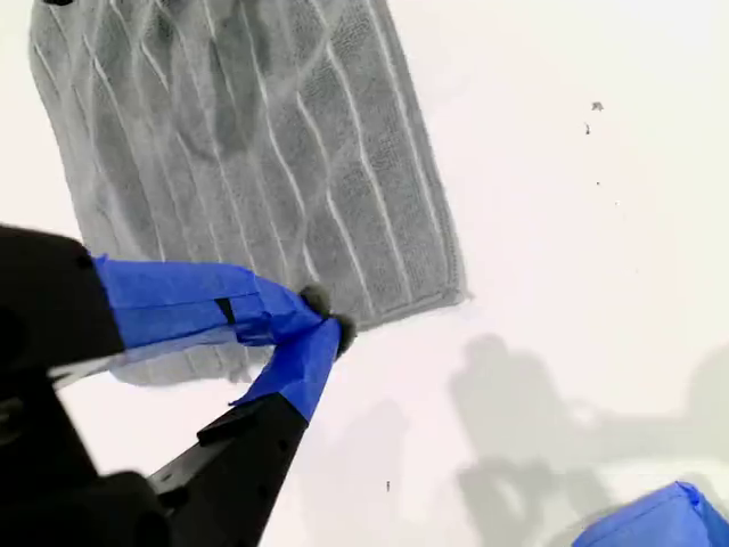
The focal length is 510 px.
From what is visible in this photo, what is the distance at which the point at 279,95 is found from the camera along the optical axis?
0.904 ft

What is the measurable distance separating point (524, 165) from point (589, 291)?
58 millimetres

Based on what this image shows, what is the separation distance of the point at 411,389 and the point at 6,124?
1.391 ft

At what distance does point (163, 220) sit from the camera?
1.098ft

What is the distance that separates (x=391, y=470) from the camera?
0.26 m

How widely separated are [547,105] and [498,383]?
0.12m

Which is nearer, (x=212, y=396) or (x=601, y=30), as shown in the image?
(x=601, y=30)

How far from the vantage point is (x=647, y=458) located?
0.20 metres

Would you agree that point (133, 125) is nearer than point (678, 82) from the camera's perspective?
No

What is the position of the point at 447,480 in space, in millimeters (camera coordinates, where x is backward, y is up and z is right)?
(-242, -97, 37)

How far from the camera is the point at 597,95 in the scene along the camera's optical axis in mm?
200

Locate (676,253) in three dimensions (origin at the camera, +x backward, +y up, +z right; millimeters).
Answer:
(-191, 7, 114)

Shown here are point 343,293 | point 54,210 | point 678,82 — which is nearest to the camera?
point 678,82

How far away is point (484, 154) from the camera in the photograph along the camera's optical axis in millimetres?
222

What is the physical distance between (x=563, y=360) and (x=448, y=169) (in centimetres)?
9.6

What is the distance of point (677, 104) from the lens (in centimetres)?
18.7

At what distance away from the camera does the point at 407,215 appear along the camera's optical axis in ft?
0.79

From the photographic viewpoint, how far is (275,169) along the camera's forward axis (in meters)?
0.28

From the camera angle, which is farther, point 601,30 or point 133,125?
point 133,125

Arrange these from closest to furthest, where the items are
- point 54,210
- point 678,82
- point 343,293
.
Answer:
1. point 678,82
2. point 343,293
3. point 54,210

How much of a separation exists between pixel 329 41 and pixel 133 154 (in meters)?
0.17

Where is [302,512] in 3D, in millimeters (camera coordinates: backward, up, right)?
(-286, -132, -36)
